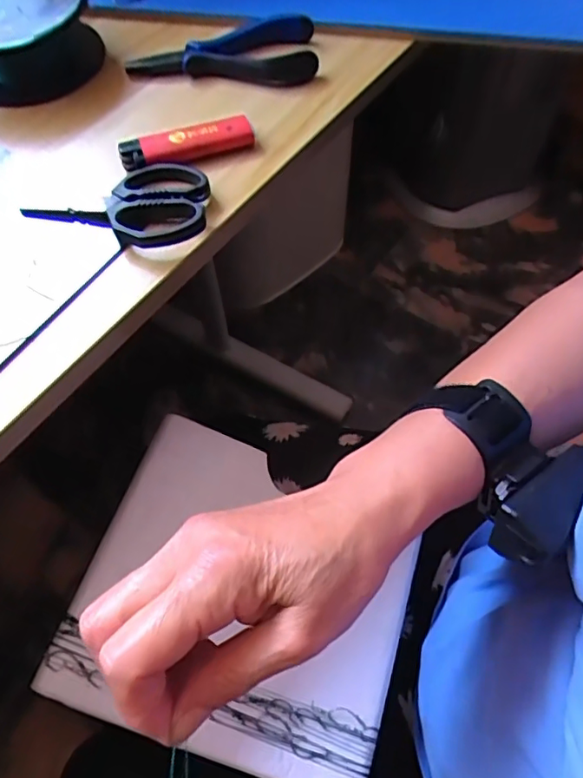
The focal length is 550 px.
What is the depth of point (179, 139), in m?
0.311
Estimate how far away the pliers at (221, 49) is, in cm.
36.2
